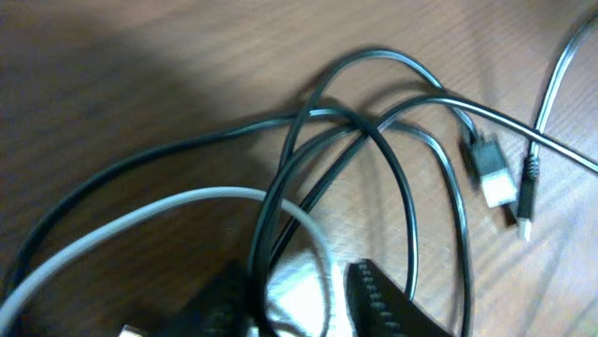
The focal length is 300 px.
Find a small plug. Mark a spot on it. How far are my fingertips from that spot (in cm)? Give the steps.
Where the fingertips would meet: pixel (298, 276), depth ≈ 9.5 cm
Small plug: pixel (530, 172), depth ≈ 15.6 cm
Ahead = object depth - fingertip depth = 15.6 - 9.5 = 6.1 cm
Right of the fingertips ≈ 12.0 cm
Down from the fingertips ≈ -3.2 cm
Distance = √(ahead² + right² + down²) = √(6.1² + 12.0² + (-3.2)²) = 13.8 cm
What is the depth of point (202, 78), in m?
0.097
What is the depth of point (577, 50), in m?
0.181
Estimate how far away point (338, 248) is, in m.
0.118
